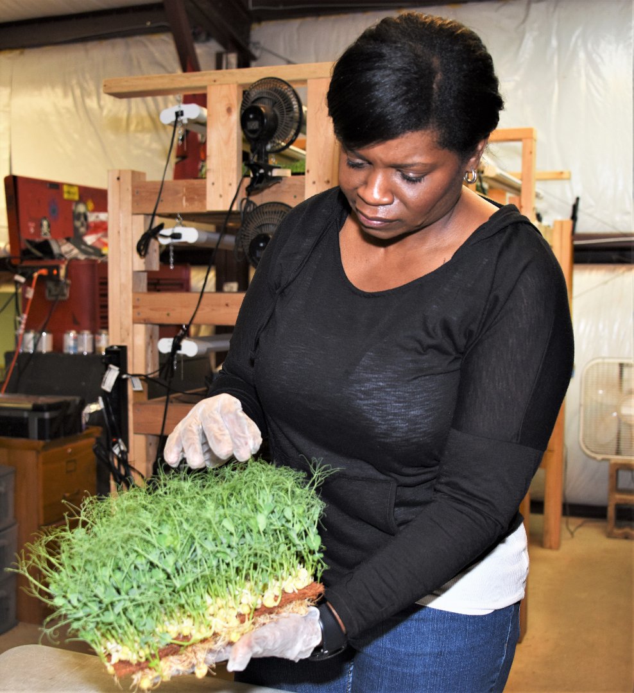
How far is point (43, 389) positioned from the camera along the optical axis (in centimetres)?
391

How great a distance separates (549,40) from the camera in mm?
4934

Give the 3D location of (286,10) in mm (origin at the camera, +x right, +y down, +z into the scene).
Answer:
(-223, -2460, 5398)

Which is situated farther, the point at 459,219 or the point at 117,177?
the point at 117,177

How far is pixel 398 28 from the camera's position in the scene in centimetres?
101

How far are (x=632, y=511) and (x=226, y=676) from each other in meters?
3.75

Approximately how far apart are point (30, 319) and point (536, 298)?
11.7ft

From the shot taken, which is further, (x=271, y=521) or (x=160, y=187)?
(x=160, y=187)

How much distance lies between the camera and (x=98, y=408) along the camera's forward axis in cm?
285

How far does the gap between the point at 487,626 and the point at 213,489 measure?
1.63 ft

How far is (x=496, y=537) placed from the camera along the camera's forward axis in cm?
105

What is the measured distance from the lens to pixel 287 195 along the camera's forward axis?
2641 millimetres

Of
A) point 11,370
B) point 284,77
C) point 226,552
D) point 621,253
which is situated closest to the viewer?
point 226,552

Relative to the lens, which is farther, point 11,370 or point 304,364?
point 11,370

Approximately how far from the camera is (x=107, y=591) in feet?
3.02

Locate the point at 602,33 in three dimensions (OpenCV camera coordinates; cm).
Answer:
(187, -206, 484)

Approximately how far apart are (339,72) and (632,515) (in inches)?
191

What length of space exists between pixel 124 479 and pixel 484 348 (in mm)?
1977

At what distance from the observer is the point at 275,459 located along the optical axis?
1273 millimetres

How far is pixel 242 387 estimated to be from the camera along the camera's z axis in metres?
1.31

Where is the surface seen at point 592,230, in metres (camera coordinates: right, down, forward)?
(1.87, -0.79, 5.01)

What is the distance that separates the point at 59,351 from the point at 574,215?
3391 millimetres

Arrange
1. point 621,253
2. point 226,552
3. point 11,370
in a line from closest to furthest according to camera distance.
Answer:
point 226,552, point 11,370, point 621,253
